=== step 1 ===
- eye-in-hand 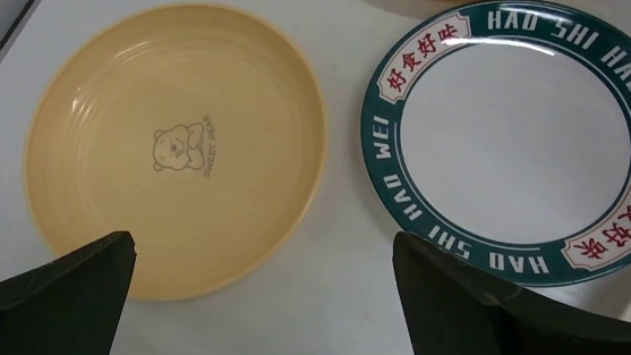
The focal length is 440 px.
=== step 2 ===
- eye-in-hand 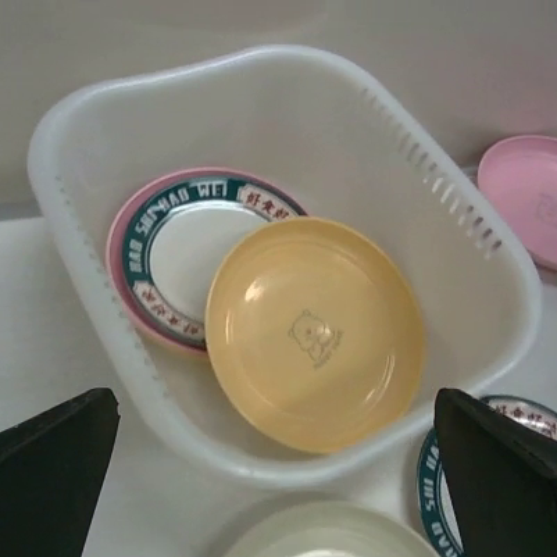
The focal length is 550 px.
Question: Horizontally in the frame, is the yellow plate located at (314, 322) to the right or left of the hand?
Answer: right

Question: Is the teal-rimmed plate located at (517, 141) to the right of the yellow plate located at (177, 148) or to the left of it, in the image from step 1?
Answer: right

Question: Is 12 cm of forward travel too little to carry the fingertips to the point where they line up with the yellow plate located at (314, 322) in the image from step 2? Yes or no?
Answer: Yes.

